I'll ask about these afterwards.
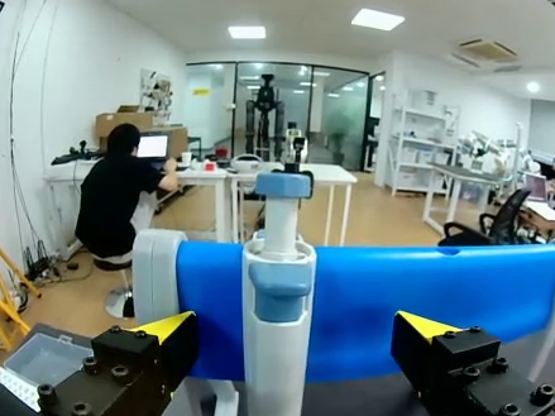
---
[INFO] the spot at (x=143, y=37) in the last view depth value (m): 3.0
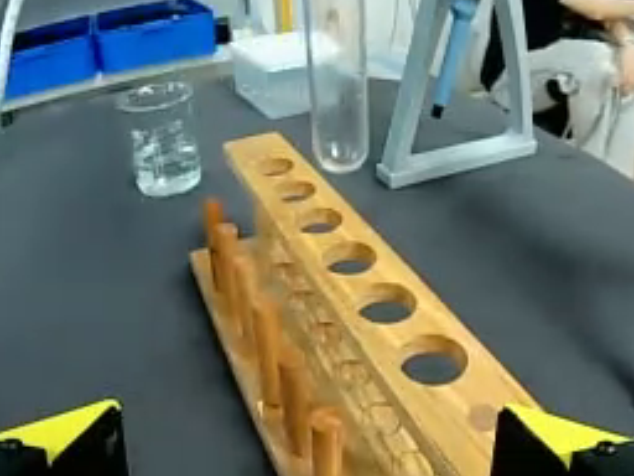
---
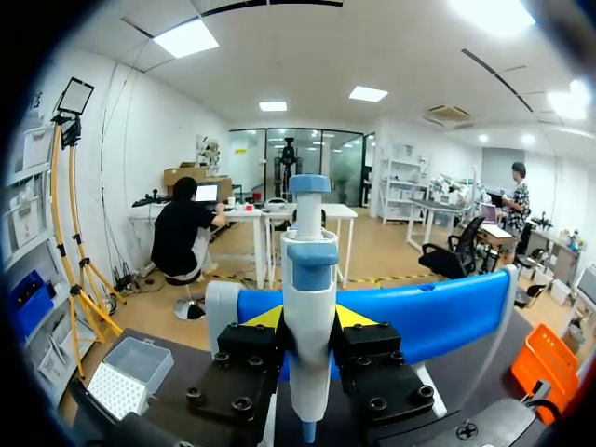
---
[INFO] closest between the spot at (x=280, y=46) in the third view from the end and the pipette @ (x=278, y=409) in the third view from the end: pipette @ (x=278, y=409) in the third view from the end
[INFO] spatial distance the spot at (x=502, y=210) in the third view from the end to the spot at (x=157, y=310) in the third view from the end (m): 1.5
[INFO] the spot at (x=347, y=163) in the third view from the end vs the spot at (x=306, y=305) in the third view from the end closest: spot at (x=306, y=305) in the third view from the end
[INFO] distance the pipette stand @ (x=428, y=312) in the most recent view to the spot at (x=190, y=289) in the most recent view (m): 2.1
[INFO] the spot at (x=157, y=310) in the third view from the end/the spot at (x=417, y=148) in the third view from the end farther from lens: spot at (x=417, y=148) in the third view from the end
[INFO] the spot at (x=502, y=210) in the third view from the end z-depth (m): 1.0
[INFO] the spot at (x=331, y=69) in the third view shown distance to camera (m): 2.1
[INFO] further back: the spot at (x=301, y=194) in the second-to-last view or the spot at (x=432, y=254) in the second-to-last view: spot at (x=432, y=254) in the second-to-last view
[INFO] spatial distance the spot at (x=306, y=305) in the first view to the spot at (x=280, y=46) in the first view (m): 5.5
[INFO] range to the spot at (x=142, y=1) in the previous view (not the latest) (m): 2.1
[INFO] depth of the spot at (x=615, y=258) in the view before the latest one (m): 0.3
